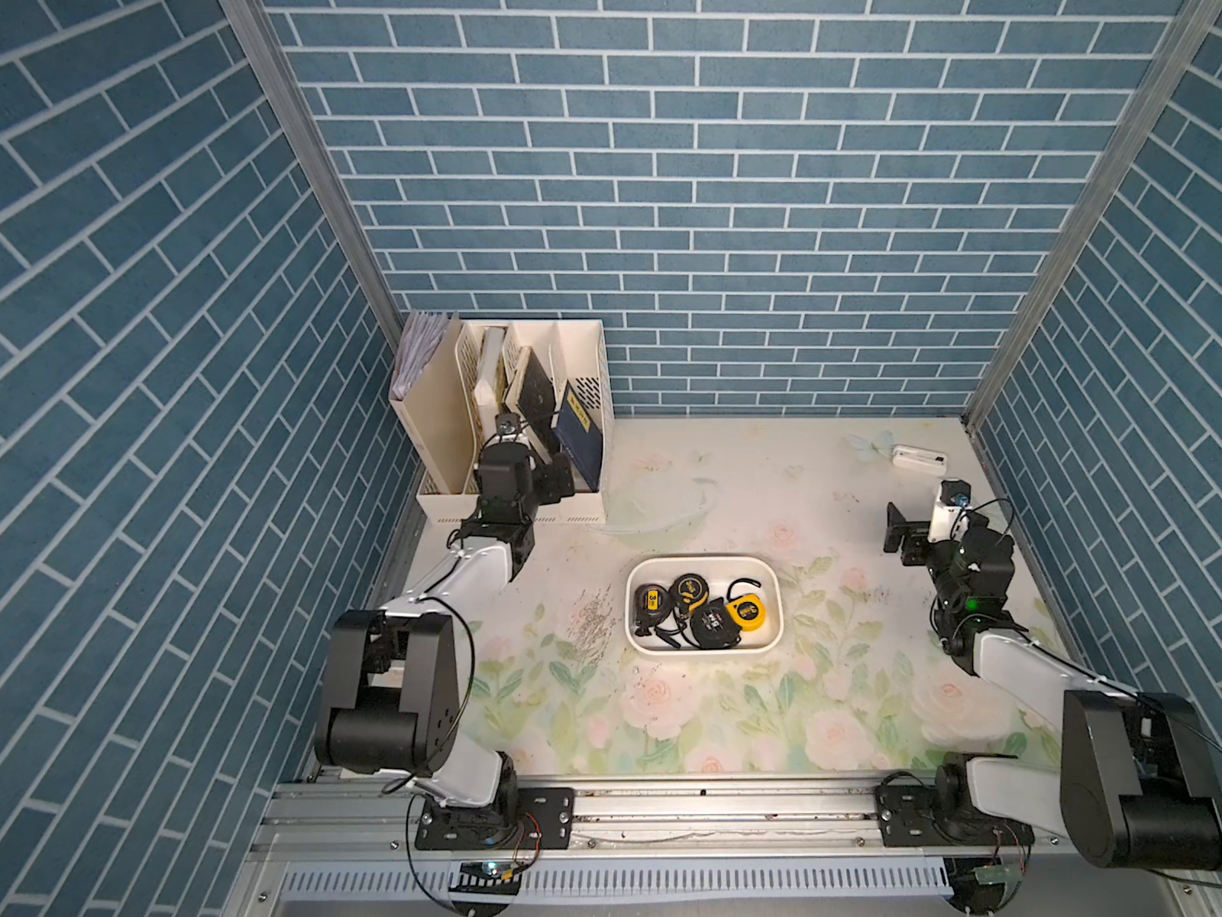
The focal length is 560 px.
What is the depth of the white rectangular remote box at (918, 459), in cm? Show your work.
Real span ≈ 11.5 cm
Endpoints: (891, 452), (946, 466)
Apparent span = sqrt((946 - 891)^2 + (466 - 452)^2) = 57 px
Distance = focal length * real span / apparent span = 560 * 11.5 / 57 = 113.0 cm
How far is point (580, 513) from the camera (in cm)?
104.6
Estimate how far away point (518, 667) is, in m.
0.886
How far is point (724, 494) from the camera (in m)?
1.102
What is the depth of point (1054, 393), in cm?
101.0
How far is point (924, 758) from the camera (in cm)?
80.9
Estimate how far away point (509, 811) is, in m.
0.669
